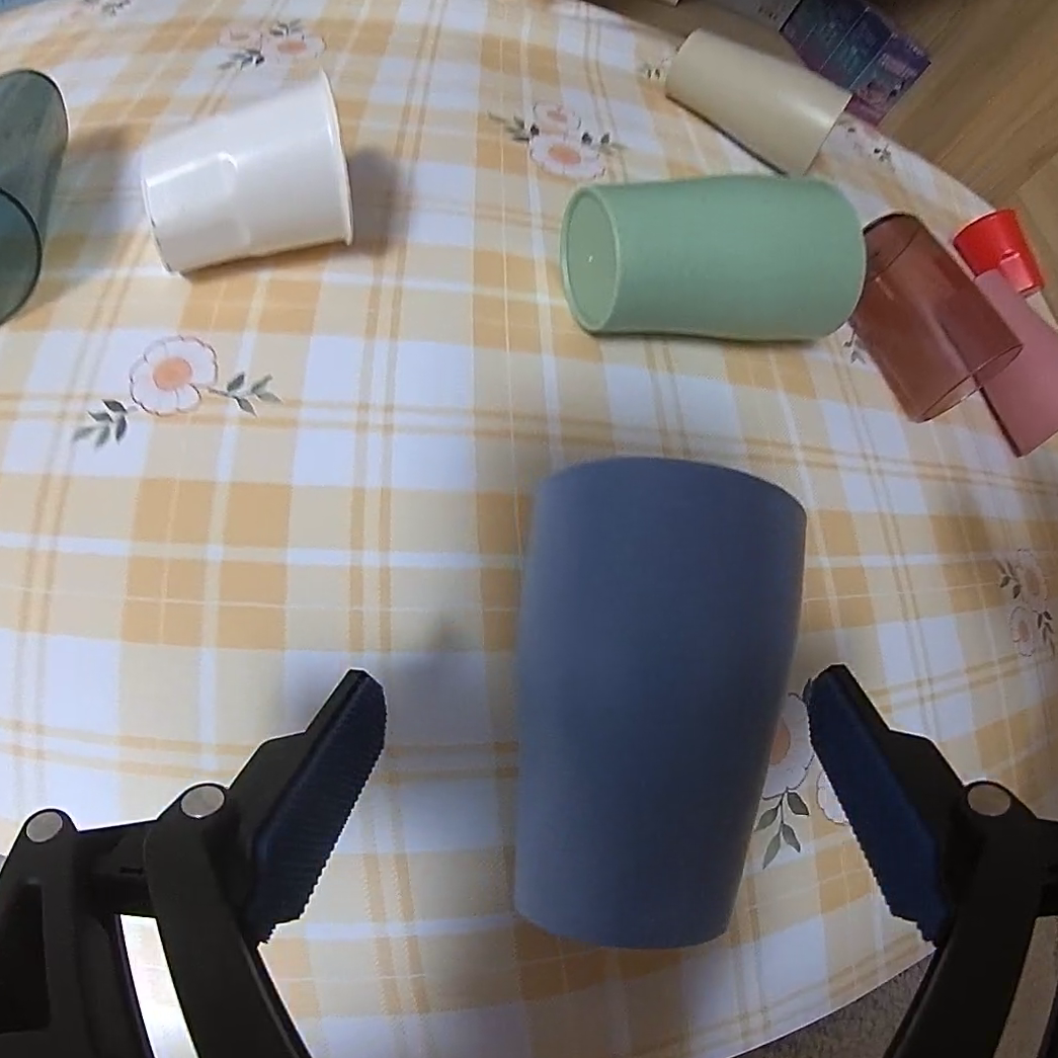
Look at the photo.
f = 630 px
If someone wrongly assumed the blue cup at <661, 569> and the green cup at <724, 254> were equally far from the camera, would they underestimate or overestimate how big the green cup at <724, 254> is compared with the blue cup at <661, 569>?
=> Underestimate
Assuming the blue cup at <661, 569> and the green cup at <724, 254> were identical in real size, which would cover more pixels, the green cup at <724, 254> or the blue cup at <661, 569>?
=> The blue cup
